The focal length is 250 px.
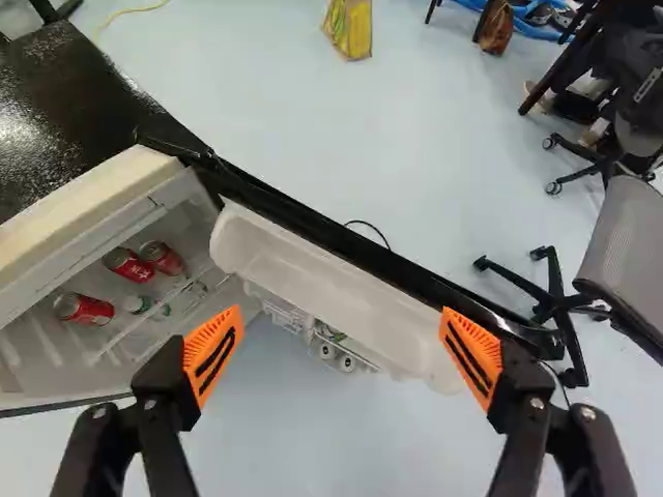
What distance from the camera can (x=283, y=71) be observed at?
1589mm

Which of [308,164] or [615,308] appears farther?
[308,164]

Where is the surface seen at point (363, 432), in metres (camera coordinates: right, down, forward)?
(0.079, 0.628, 0.896)

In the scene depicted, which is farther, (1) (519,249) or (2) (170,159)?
(1) (519,249)

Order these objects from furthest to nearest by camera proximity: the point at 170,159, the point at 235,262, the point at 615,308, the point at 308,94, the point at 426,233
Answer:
the point at 308,94 > the point at 426,233 > the point at 615,308 > the point at 235,262 > the point at 170,159

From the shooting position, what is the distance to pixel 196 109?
1387 mm

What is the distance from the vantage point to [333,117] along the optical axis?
1.482 meters

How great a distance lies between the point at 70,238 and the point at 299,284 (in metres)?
0.286

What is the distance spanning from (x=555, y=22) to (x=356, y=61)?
2150 mm

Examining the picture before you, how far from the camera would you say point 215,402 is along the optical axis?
86.9 centimetres

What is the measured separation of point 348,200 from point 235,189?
1.019m

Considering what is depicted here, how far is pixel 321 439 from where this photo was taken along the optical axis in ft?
2.856

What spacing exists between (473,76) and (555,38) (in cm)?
124.6

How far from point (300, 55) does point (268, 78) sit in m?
0.331

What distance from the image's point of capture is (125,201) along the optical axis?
279 millimetres

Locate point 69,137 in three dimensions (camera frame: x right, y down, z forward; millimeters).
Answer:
(-335, -152, 292)

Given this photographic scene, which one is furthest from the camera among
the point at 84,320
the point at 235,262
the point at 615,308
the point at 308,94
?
the point at 308,94

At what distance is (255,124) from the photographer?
54.90 inches

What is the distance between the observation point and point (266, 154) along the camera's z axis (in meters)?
1.324

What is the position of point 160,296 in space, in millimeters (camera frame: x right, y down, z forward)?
(-490, 99, 664)

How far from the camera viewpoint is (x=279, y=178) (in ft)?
4.185

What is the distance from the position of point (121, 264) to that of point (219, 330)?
0.554 m

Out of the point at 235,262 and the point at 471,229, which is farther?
the point at 471,229
